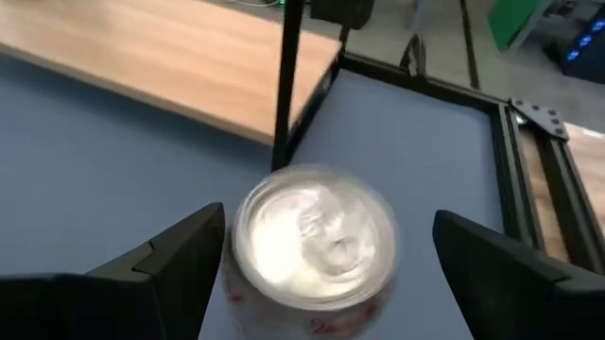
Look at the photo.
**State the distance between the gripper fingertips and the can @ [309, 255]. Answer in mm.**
The can @ [309, 255] is located 17 millimeters from the end effector's fingertips.

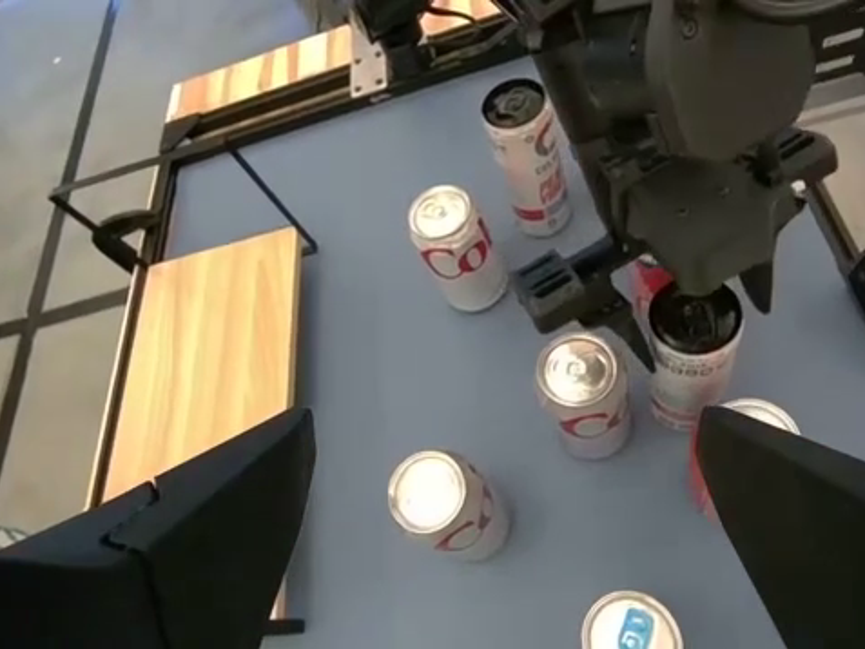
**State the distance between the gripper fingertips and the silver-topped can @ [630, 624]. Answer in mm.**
The silver-topped can @ [630, 624] is located 254 millimeters from the end effector's fingertips.

